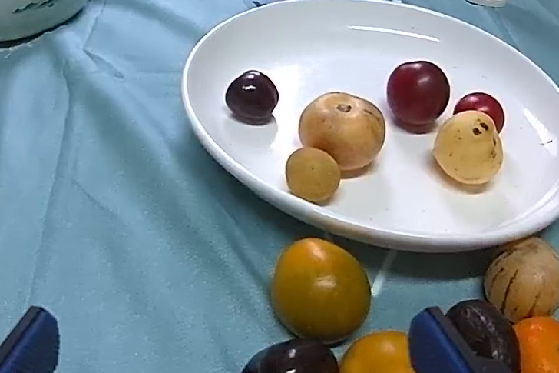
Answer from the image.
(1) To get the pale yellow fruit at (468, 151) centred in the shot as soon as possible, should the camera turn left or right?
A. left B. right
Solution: B
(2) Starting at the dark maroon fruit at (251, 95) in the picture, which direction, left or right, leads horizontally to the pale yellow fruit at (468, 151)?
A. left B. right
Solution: B
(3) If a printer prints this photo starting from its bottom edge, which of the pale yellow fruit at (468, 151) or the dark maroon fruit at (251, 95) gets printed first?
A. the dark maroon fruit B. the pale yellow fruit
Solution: B
